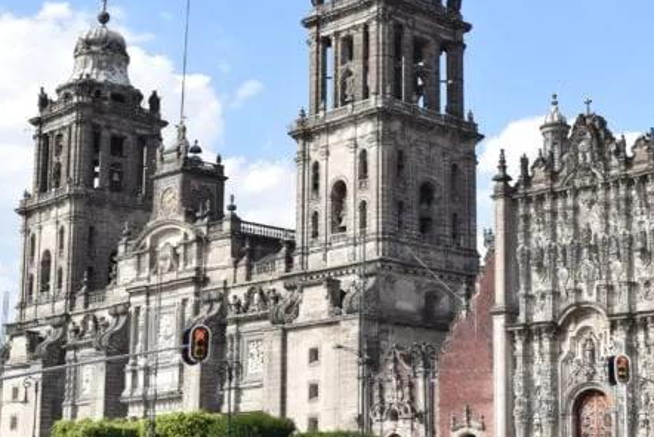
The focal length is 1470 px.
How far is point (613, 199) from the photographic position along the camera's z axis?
6558 cm

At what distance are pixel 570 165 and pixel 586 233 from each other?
136 inches

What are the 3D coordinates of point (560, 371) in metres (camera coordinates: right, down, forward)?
(10.58, 6.93, 66.51)

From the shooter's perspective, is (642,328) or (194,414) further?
(194,414)

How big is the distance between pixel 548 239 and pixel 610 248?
3.51 m

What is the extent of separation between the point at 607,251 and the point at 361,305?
18334mm

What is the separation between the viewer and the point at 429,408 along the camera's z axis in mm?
71795

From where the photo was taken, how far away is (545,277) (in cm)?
6779

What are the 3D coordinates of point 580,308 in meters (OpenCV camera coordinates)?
(11.44, 4.08, 65.96)

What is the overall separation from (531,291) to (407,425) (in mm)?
11160

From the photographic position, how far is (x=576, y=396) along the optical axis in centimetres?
6597

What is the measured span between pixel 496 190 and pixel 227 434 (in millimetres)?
17833

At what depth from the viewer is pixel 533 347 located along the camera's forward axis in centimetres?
6757

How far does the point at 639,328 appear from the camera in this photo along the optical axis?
63419mm

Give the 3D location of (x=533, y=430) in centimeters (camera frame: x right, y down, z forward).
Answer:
(944, 969, 6714)

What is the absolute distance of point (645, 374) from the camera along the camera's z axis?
206ft

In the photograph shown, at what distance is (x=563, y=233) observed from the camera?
67.4 m

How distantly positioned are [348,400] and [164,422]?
386 inches

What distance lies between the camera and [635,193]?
6470 centimetres

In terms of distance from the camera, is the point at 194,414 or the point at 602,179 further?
the point at 194,414
